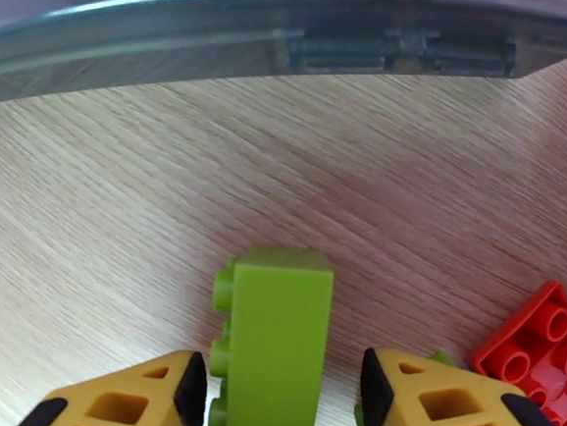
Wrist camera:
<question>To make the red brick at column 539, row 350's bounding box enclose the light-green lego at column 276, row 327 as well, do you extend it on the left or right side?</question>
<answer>left</answer>
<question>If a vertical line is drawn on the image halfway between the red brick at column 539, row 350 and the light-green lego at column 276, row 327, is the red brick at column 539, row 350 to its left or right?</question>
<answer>right</answer>
